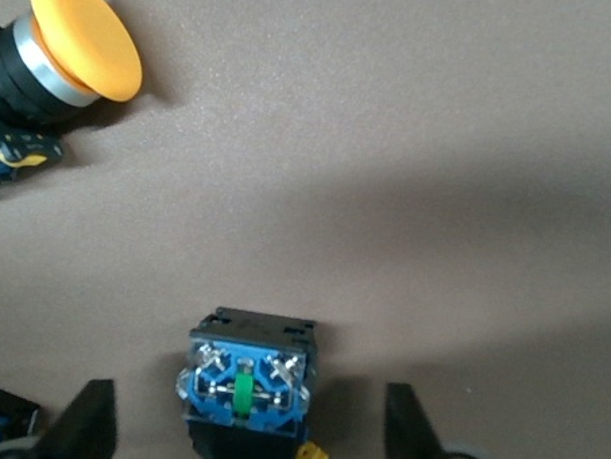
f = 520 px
In this picture, how far from the camera is the point at x=232, y=438?
Answer: 145 mm
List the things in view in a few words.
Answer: Yellow push button, blue and black electrical part, dark gripper fingers, plain surface
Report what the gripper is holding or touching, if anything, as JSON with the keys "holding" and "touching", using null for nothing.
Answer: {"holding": null, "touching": null}
I'm checking: the point at x=459, y=178 further than 200 mm from the camera? Return a boolean.
Answer: False
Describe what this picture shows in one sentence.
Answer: A plain greyish-brown surface is seen from a gripper's camera, with a blue and black electrical part near the bottom between two dark fingers and a yellow push button at the top left.
